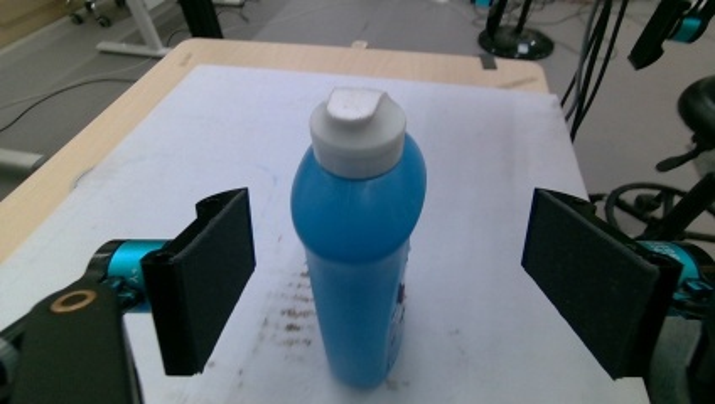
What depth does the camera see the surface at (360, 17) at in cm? 222.0 centimetres
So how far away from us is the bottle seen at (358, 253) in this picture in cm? 12.7 centimetres
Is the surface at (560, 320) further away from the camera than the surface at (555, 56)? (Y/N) N
